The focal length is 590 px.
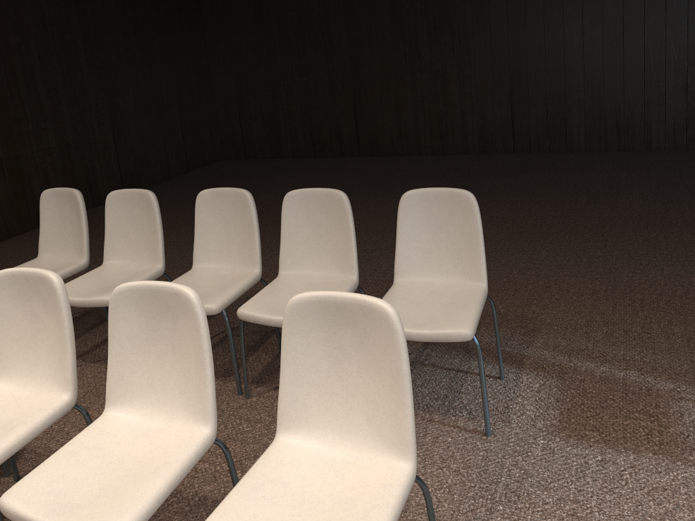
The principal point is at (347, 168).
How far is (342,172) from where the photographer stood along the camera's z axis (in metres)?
7.55

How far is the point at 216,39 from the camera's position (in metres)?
8.96

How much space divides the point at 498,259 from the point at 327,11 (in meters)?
5.04

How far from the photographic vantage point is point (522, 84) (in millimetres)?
7351

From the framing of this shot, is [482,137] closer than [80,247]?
No

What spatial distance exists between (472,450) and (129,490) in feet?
4.25

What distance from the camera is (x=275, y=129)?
8.91 m

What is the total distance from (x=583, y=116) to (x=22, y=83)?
6318 millimetres

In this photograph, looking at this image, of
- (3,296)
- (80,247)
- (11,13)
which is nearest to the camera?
(3,296)

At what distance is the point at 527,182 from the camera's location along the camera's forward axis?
20.2 feet

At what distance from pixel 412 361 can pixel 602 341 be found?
0.95m

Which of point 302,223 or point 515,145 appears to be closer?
point 302,223

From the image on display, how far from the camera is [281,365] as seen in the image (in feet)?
5.75

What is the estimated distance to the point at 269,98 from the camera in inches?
347

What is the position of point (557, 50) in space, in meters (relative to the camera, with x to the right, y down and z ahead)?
(2.51, -1.41, 7.10)

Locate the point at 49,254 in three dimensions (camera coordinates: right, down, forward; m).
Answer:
(-1.87, 0.54, 3.73)

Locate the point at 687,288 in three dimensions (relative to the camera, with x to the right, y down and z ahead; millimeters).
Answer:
(1964, 694, 3438)

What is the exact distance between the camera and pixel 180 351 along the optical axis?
192 cm

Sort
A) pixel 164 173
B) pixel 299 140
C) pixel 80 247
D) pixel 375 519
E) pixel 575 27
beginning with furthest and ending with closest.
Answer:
1. pixel 299 140
2. pixel 164 173
3. pixel 575 27
4. pixel 80 247
5. pixel 375 519

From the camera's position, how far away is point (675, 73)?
6.67m

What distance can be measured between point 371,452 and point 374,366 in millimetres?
230

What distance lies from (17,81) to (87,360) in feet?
13.1

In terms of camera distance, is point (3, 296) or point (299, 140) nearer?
point (3, 296)
